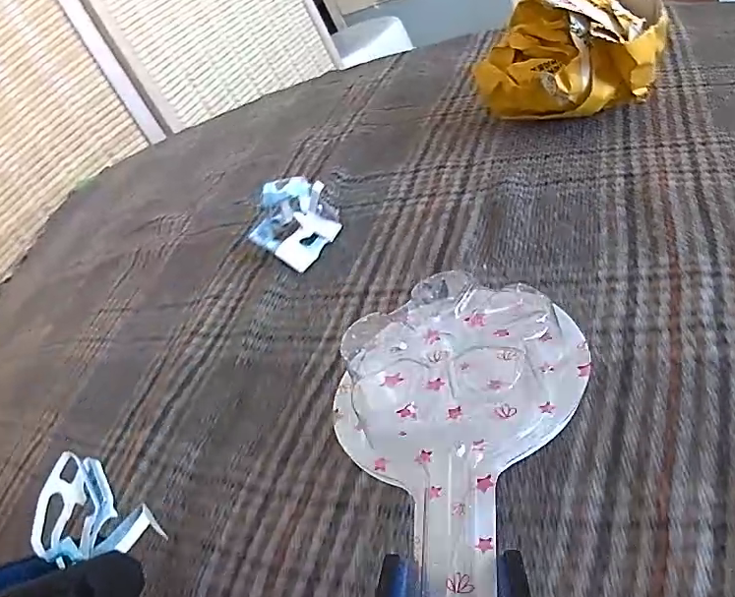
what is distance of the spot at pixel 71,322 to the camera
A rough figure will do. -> Looks like 42 centimeters.
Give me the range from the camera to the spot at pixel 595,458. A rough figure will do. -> About 16 centimeters.
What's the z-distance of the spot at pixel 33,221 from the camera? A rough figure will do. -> 81 centimeters or so.
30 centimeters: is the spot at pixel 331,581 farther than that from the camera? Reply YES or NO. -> NO.
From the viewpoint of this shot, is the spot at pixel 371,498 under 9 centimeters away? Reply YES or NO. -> NO.
